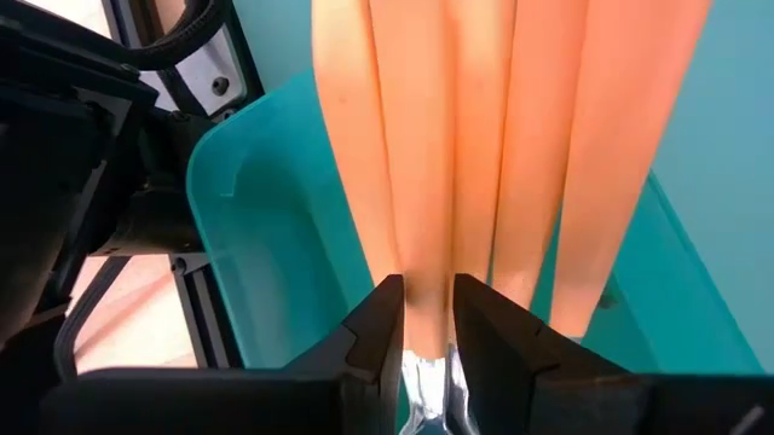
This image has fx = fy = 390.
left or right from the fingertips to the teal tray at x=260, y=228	left
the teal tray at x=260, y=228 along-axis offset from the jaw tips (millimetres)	64
